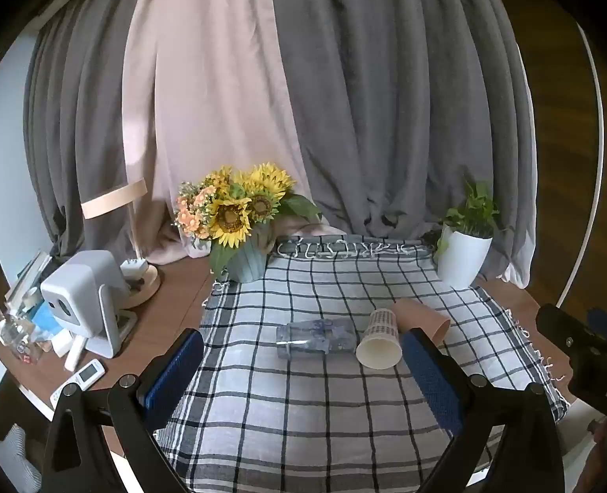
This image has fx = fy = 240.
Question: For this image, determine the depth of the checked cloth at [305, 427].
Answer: 10.4 inches

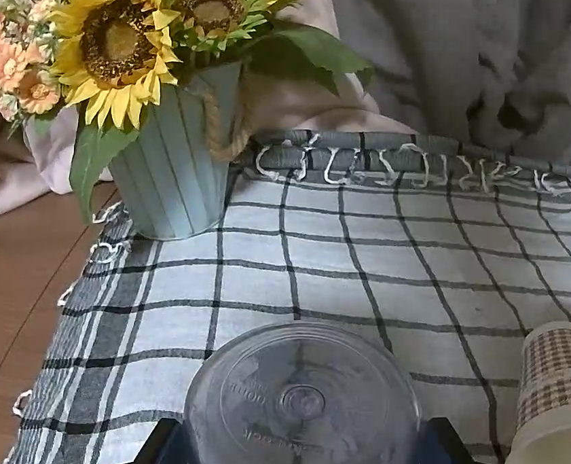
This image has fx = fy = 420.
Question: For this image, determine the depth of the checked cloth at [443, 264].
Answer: 13.7 inches

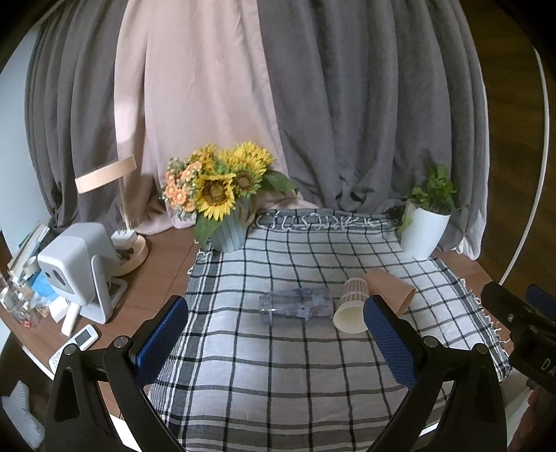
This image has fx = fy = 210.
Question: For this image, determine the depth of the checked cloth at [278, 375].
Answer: 11.1 inches

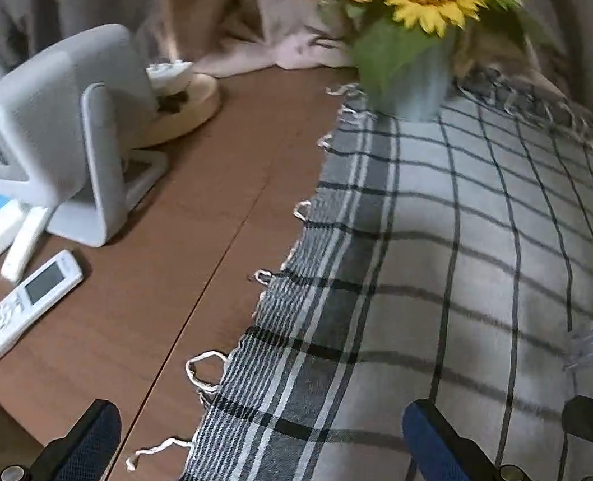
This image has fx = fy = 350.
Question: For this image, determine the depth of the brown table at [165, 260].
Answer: 11.1 inches

